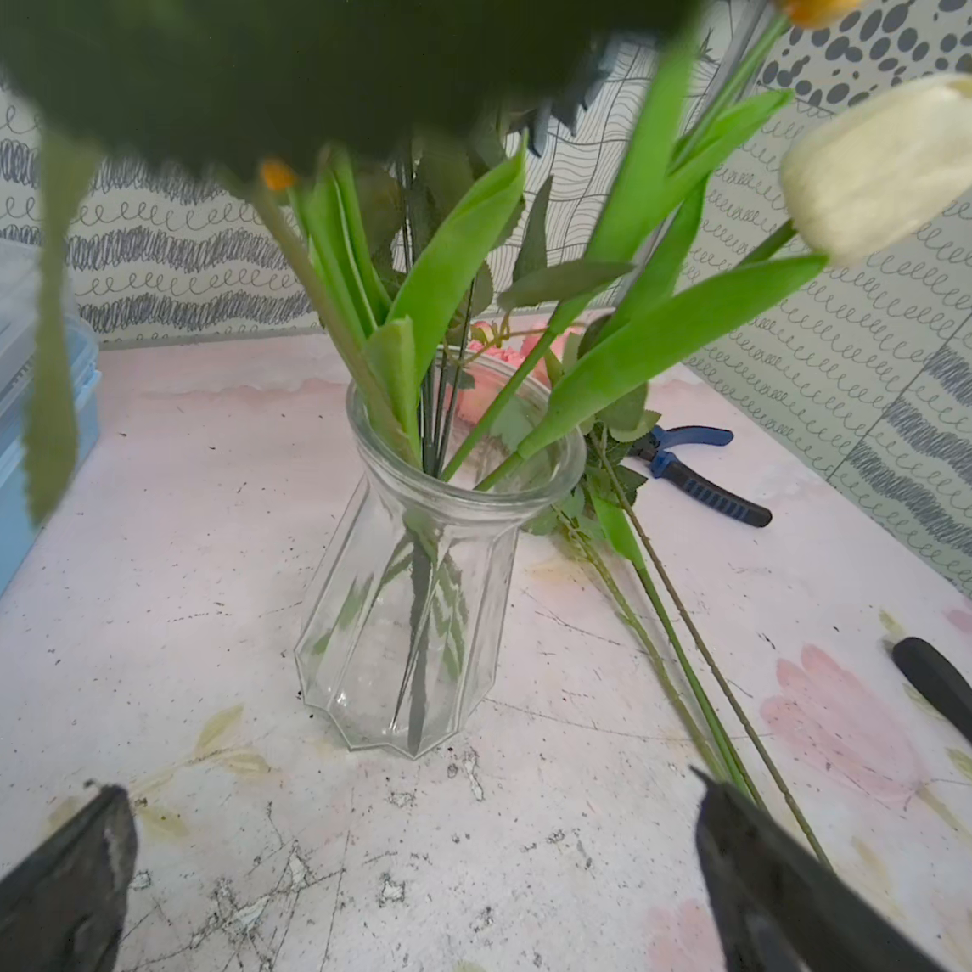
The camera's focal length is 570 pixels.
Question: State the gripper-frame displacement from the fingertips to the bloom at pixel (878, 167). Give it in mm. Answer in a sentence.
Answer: Your fingertips get to the bloom at pixel (878, 167) if you move the hand 114 millimeters right, 92 millimeters up and 97 millimeters forward.

